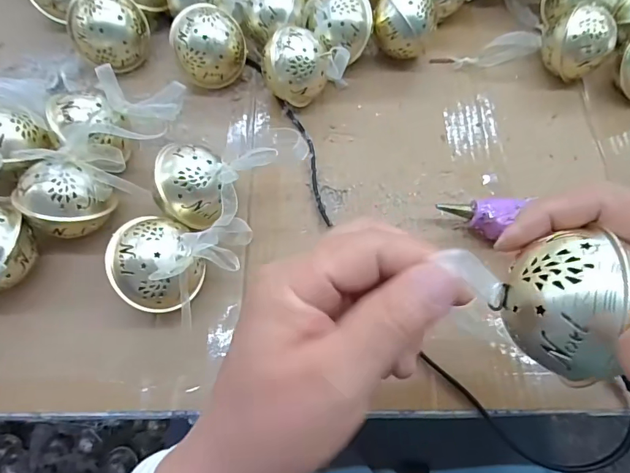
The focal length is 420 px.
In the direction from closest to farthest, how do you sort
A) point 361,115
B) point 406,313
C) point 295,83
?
point 406,313 → point 295,83 → point 361,115

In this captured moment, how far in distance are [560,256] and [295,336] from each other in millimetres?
97

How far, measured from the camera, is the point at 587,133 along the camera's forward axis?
1.183 ft

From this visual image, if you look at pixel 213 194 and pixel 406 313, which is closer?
pixel 406 313

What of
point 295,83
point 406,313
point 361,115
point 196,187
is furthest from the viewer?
point 361,115

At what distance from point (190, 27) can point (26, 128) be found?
0.138 m

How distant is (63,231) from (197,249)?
9.8 cm

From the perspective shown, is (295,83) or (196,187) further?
(295,83)

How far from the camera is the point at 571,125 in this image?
0.364 metres

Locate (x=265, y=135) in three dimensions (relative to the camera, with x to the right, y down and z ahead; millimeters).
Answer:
(-41, -83, 349)

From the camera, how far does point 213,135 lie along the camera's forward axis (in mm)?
349

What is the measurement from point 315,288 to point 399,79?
289 mm

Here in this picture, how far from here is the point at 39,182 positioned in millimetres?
269

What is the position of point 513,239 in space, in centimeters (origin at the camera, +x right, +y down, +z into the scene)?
(8.0, 0.1, 17.2)

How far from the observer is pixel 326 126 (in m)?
0.354

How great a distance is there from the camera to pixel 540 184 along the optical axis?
1.108 ft

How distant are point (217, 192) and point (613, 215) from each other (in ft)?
0.705

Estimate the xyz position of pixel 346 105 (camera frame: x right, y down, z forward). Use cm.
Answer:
(2.7, -11.3, 36.6)

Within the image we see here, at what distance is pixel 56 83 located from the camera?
1.194ft

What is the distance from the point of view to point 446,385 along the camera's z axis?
271 mm

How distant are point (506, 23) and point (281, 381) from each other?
42.5 centimetres

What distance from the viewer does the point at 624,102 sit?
0.375 metres

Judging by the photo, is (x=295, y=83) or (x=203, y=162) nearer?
(x=203, y=162)
